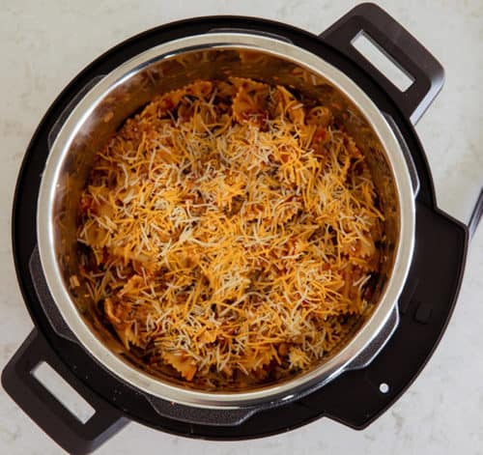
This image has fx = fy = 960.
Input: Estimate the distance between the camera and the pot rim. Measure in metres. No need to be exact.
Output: approximately 0.59m
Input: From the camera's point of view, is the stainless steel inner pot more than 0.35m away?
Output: yep
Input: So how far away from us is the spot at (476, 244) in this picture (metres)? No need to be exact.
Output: approximately 0.73m
